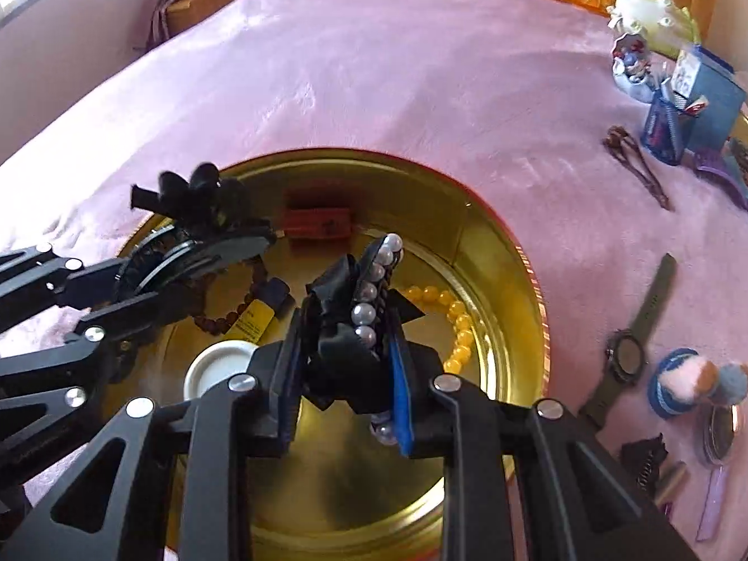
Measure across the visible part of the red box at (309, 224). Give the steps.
True size ≈ 5.6 cm
Edges: (282, 224), (350, 224)
Apparent size = 350 - 282 = 68 px
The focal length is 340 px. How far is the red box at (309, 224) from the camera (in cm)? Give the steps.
Distance = focal length · true size / apparent size = 340 · 5.6 / 68 = 28.0 cm
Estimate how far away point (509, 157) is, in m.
0.333
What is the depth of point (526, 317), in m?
0.164
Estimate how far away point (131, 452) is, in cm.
4.9
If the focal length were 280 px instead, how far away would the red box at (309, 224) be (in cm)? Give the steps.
Distance = focal length · true size / apparent size = 280 · 5.6 / 68 = 23.1 cm
